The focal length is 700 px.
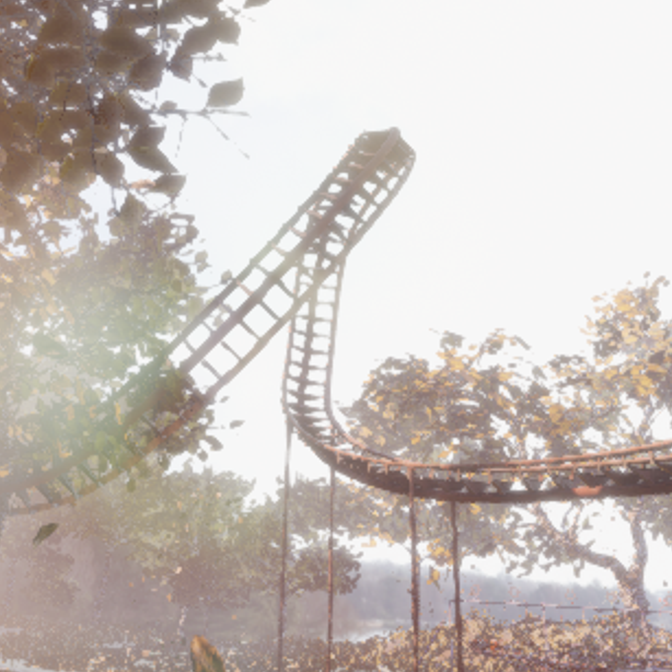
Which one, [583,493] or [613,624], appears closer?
[583,493]

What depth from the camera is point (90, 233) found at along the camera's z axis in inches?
985

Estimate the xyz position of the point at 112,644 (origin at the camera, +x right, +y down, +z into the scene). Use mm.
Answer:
(-19461, 26312, 59047)

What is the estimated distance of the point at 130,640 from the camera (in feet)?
206

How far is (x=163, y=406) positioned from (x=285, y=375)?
11.2m

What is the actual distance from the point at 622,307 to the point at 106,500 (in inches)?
2170

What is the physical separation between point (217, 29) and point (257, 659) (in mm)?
52170

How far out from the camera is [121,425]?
21314 mm

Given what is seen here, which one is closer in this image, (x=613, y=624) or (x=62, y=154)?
(x=62, y=154)

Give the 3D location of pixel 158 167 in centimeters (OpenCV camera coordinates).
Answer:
(-193, -181, 725)

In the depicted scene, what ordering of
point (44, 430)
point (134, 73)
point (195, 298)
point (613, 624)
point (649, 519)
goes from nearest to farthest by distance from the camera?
point (134, 73)
point (44, 430)
point (195, 298)
point (613, 624)
point (649, 519)

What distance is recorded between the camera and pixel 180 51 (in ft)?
24.0

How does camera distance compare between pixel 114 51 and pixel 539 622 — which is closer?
pixel 114 51

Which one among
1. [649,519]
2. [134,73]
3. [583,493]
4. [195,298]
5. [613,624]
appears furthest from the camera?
[649,519]

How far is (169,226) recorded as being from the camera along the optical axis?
25927mm

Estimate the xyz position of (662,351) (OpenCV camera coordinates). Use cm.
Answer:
(3065, 128, 7137)

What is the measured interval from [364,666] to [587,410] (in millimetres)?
32045

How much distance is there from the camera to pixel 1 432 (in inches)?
977

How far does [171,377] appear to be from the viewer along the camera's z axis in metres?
21.5

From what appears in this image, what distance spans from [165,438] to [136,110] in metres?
17.5

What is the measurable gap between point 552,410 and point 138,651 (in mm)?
37810

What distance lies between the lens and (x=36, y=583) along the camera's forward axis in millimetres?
77085

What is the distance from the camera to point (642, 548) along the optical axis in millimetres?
64505
